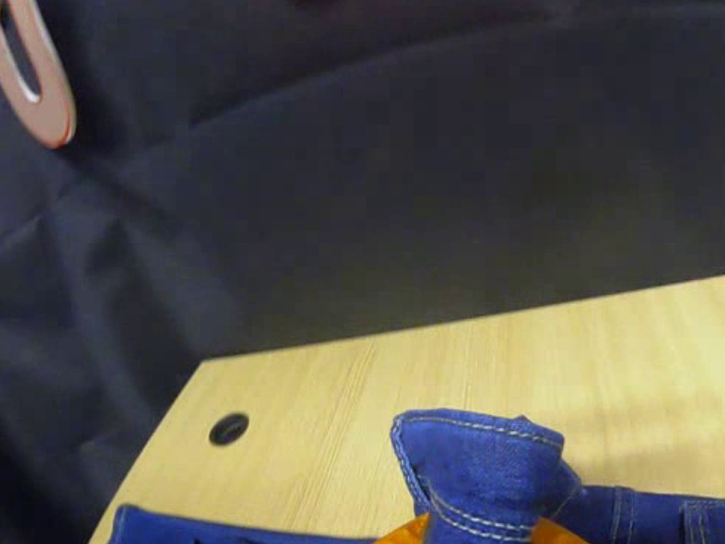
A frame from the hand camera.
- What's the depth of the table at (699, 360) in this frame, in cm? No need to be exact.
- Approx. 30cm.
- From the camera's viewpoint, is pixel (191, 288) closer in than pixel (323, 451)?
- No.
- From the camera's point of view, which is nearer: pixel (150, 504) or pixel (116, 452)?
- Pixel (150, 504).
